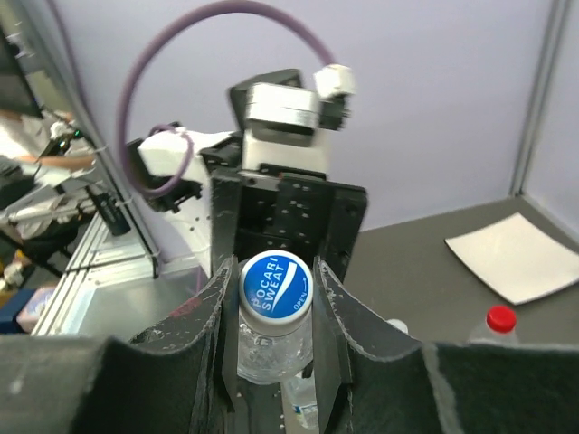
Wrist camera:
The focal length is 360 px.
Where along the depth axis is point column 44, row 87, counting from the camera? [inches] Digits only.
26.9
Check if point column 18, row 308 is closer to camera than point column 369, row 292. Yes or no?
no
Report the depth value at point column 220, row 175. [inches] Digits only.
9.2
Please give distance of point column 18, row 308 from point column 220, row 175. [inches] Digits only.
63.4
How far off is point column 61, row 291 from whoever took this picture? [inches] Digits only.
38.4
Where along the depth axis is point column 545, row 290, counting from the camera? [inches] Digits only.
27.2
